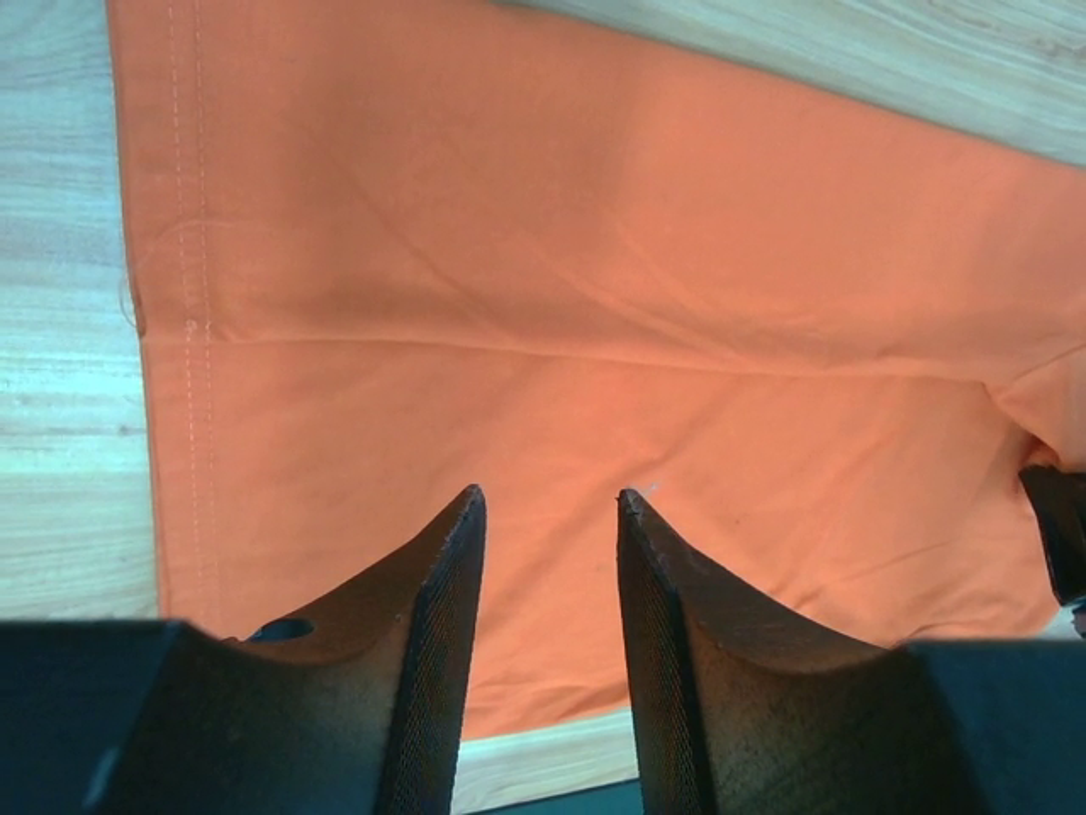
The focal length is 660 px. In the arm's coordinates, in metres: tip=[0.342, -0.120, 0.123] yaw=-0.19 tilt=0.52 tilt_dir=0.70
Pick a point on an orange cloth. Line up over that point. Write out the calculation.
Orange cloth: at (555, 262)
Spot straight below the gripper: (448, 338)
Error right in the picture ~ 0.041 m
Error up in the picture ~ 0.025 m
Picture right, in the arm's axes = (cos(yaw), sin(yaw)) = (cos(-0.19), sin(-0.19)) = (0.982, -0.189)
Picture up, in the arm's axes = (-sin(yaw), cos(yaw)) = (0.189, 0.982)
Move = error right * picture right + error up * picture up = 0.041 * (0.982, -0.189) + 0.025 * (0.189, 0.982) = (0.045, 0.017) m
Goal = tip + move = (0.342, -0.120) + (0.045, 0.017) = (0.387, -0.103) m
Distance to move = sqrt(0.045**2 + 0.017**2) = 0.048 m
Lined up already (within 0.02 m)? 0.048 >= 0.02, so no
